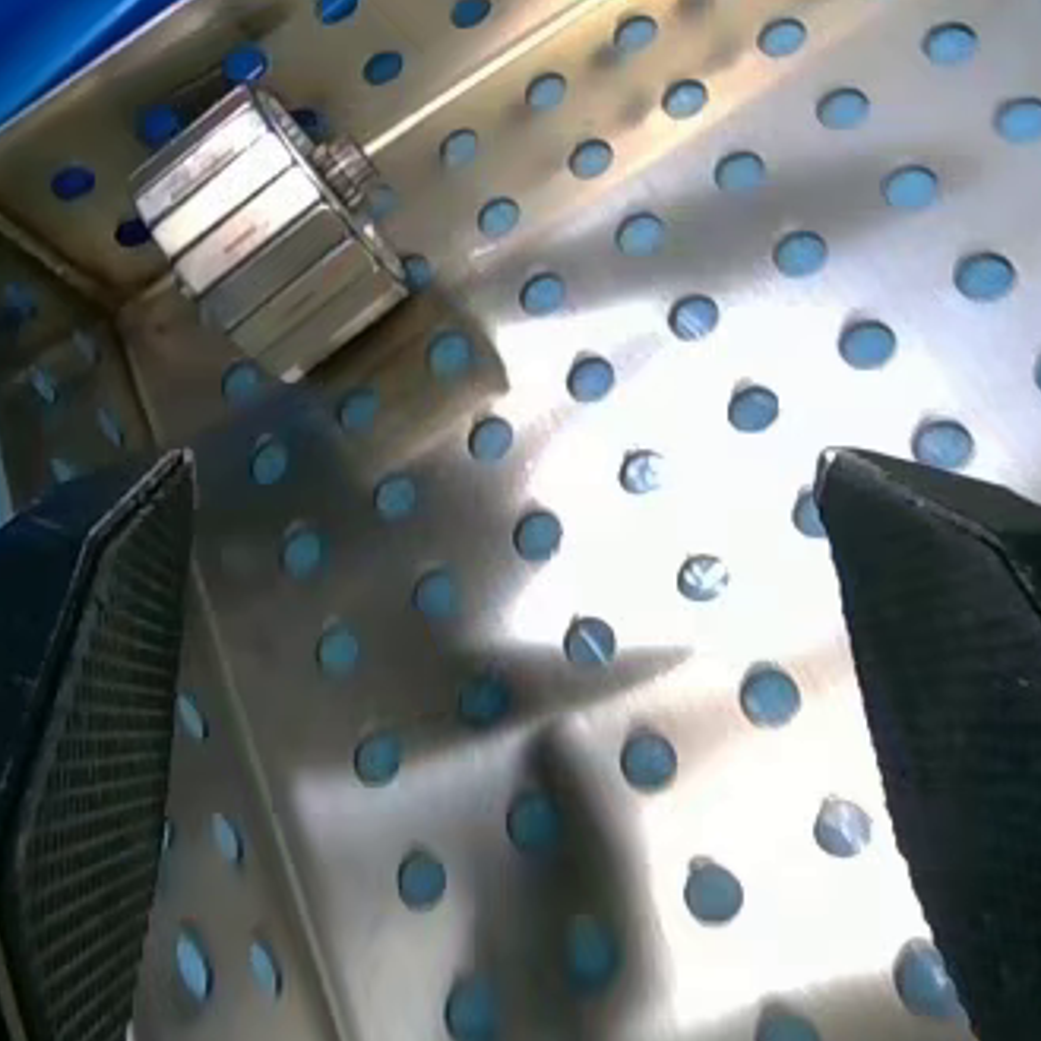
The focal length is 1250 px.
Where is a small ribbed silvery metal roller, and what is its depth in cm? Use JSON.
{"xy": [251, 207], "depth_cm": 17.1}
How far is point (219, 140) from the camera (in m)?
0.18
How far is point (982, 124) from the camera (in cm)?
15.7
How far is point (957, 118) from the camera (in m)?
0.16
